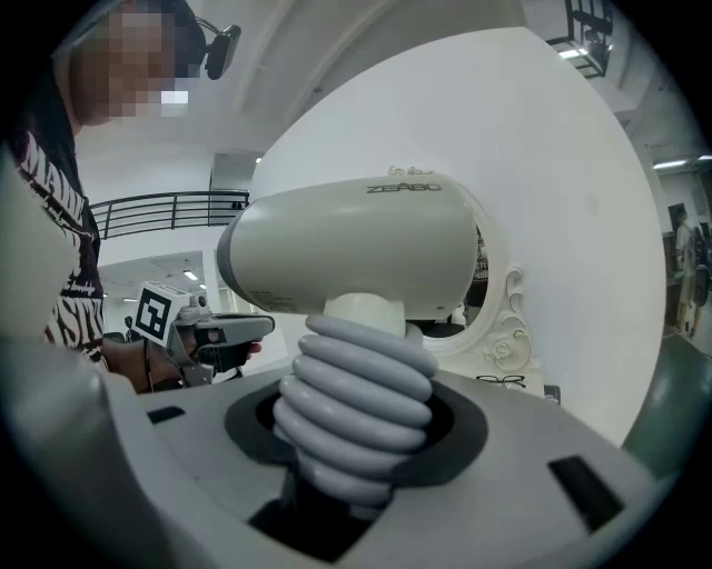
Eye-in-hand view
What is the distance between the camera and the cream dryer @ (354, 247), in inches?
3.1 in
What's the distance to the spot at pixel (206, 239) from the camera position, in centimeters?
240.9 cm
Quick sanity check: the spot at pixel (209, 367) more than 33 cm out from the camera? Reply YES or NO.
NO
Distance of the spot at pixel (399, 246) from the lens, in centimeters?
7.5 cm
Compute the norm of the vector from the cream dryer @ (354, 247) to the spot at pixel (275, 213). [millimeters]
52 mm
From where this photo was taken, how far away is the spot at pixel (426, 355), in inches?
2.7 in
